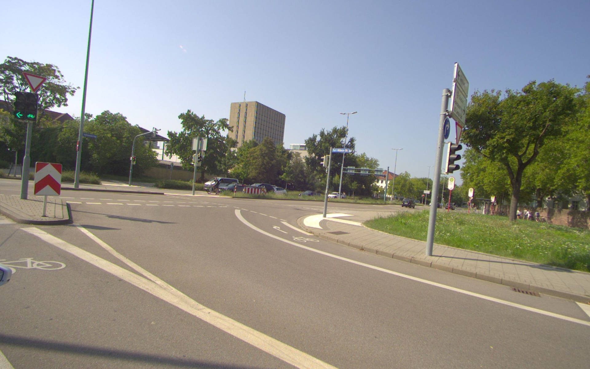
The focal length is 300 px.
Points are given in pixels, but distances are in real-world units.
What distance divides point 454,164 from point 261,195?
22.0m

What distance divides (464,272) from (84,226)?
30.6ft

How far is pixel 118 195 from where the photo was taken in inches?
671

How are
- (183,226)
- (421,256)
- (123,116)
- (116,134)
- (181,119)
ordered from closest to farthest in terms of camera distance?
(421,256), (183,226), (116,134), (123,116), (181,119)

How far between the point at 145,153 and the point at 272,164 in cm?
2778

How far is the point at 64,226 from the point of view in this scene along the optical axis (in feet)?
23.4

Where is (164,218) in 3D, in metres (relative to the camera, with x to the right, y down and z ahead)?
(-4.48, 0.83, 10.29)

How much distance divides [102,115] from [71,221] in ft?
117

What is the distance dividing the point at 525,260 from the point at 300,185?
66849 millimetres

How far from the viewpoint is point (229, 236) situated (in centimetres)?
844

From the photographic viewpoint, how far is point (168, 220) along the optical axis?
32.5 ft

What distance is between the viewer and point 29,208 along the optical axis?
838 cm

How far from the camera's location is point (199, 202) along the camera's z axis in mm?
17391

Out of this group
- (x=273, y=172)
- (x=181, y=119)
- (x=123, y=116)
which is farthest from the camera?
(x=273, y=172)

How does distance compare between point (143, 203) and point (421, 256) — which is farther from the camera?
point (143, 203)

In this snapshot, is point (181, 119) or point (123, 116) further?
point (181, 119)

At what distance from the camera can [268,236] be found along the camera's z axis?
9.34 m

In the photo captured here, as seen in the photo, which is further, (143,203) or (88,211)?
(143,203)

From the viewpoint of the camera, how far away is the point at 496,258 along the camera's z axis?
30.7 ft

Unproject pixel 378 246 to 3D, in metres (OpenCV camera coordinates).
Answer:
(2.56, 1.60, 9.42)

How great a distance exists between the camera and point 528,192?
5405cm

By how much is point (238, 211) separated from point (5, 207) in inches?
319

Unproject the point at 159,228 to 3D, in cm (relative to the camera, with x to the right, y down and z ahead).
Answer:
(-382, 94, 842)
